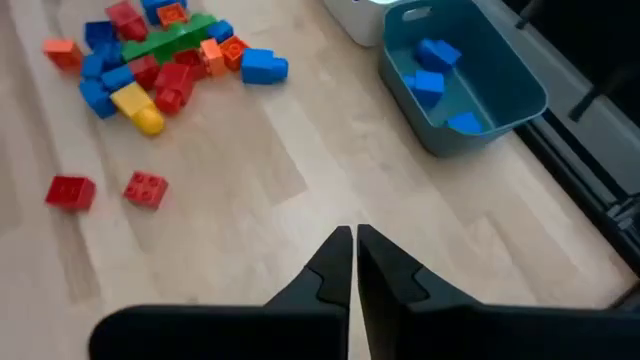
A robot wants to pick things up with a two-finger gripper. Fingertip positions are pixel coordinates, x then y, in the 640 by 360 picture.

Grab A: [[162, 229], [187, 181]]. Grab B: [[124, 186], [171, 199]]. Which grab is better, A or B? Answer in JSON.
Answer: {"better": "B", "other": "misses"}

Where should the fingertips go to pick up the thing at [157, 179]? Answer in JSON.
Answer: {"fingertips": [[116, 179], [180, 206]]}

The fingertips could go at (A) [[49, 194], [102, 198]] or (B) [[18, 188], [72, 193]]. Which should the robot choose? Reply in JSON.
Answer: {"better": "A", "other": "finger_hits_object"}

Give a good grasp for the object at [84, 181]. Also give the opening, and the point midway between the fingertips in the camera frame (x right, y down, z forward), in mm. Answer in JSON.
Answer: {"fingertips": [[66, 224], [86, 170]], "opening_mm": 63, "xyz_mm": [-264, 15, 344]}

